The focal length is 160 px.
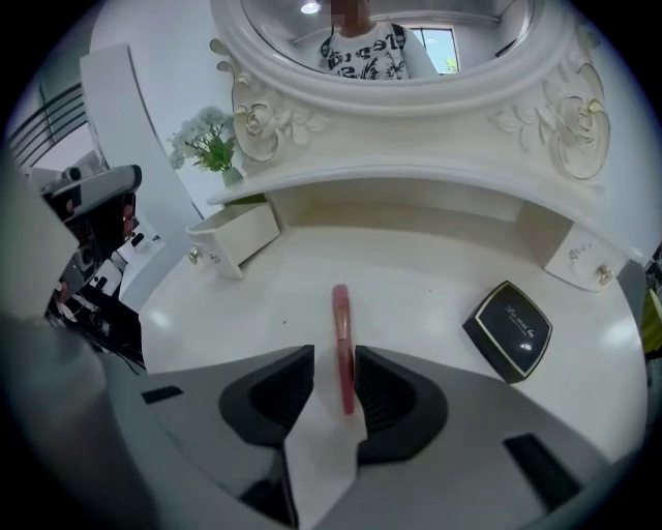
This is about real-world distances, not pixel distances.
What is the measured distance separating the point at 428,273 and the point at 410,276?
0.79 inches

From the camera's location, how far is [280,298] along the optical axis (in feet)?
0.532

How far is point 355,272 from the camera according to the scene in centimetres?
16.6

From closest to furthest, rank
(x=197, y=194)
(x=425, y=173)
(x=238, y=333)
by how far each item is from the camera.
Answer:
(x=425, y=173) < (x=238, y=333) < (x=197, y=194)

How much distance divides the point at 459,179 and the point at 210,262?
1.024 feet

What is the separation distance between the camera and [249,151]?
26.8cm

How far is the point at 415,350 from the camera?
0.331 ft

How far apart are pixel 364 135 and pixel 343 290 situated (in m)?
0.225

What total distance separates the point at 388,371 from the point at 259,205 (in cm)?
25.5

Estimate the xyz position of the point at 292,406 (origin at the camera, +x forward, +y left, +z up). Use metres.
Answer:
(0.073, 0.024, -0.082)

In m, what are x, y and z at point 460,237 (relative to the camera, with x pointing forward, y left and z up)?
(0.167, -0.165, 0.040)

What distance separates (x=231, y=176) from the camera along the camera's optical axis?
313mm

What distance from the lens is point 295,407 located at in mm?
75

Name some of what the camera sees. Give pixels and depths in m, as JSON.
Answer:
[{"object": "slim pink lip tube", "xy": [340, 311], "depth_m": 0.132}]

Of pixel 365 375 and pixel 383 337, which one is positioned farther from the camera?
pixel 383 337

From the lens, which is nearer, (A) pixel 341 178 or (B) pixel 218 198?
(A) pixel 341 178

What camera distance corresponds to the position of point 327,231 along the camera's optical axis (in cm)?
23.4

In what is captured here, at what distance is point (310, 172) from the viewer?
0.156 metres
